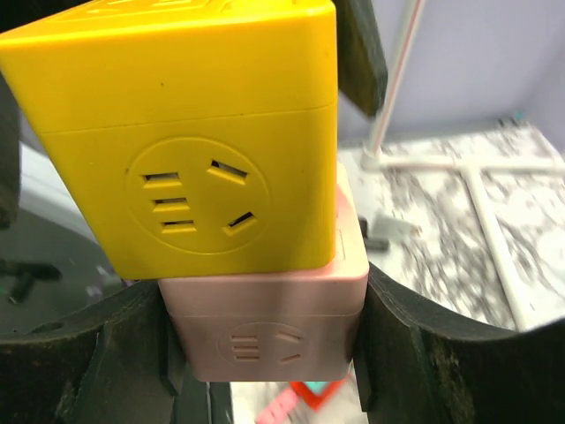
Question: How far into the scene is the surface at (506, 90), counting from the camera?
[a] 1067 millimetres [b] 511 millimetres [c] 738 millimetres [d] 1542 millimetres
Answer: [c] 738 millimetres

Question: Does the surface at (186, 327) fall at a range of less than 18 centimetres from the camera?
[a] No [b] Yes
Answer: [b] Yes

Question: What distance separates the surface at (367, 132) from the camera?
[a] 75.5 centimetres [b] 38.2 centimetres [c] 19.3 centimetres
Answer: [a] 75.5 centimetres

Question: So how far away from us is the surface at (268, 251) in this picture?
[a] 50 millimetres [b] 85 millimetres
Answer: [b] 85 millimetres

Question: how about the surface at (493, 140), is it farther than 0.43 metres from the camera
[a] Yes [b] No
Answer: [a] Yes

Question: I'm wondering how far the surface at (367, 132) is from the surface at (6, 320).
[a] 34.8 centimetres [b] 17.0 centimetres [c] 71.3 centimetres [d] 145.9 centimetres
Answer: [c] 71.3 centimetres

